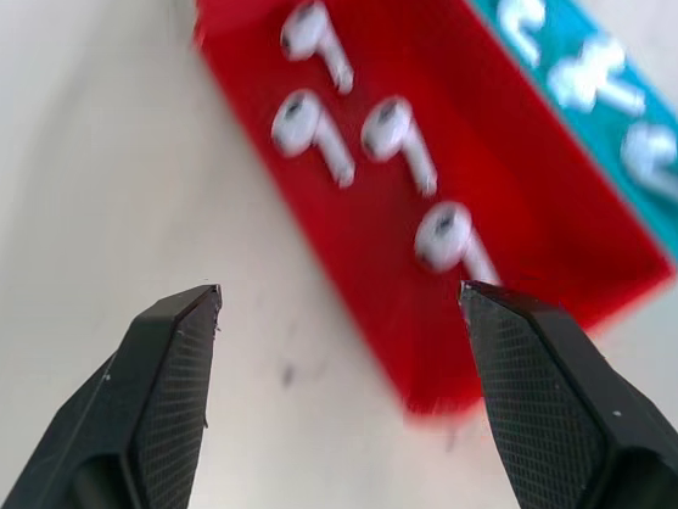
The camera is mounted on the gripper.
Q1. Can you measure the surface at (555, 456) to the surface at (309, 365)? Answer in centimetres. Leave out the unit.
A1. 8.4

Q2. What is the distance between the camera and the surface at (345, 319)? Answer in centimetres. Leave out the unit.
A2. 14.8

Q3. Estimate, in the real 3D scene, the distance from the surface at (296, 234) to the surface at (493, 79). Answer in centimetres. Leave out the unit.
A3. 8.1

